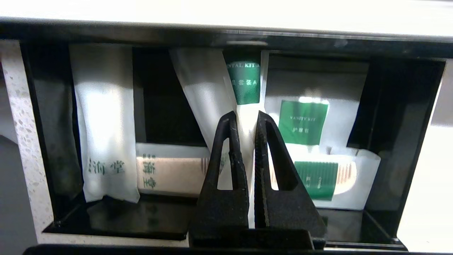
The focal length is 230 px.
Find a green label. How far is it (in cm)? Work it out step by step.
Position in the image: (302, 115)
Opposite edges: (279, 120), (323, 125)
Span in the image = √((323 − 279)² + (125 − 120)²) = 44 px
True span ≈ 2.9 cm
Distance from the camera = focal length × true span ÷ span in the image = 230 × 2.9 ÷ 44 = 15.2 cm
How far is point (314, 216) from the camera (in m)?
0.075
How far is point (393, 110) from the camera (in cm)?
13.5
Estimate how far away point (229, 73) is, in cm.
11.8
